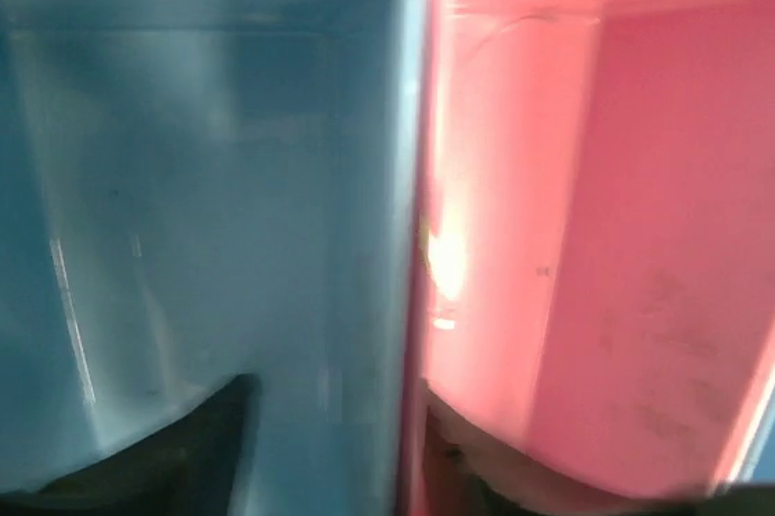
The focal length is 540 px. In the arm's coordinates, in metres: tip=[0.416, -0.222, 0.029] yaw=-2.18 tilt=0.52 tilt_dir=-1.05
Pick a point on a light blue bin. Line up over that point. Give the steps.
Light blue bin: at (152, 176)
Where the gripper would land: (322, 375)
Offset right in the picture ≈ -0.041 m
Offset up in the picture ≈ 0.054 m
Picture right, in the arm's axes = (cos(yaw), sin(yaw)) = (cos(-2.18), sin(-2.18)) = (-0.572, -0.820)
Picture up, in the arm's axes = (-sin(yaw), cos(yaw)) = (0.820, -0.572)
Move = offset right × picture right + offset up × picture up = -0.041 × (-0.572, -0.820) + 0.054 × (0.820, -0.572) = (0.068, 0.003) m
Target = tip + move = (0.416, -0.222) + (0.068, 0.003) = (0.484, -0.219) m
Distance to move = √(0.068² + 0.003²) = 0.068 m
Lined up to begin with (within 0.02 m)? 0.068 ≥ 0.02, so no
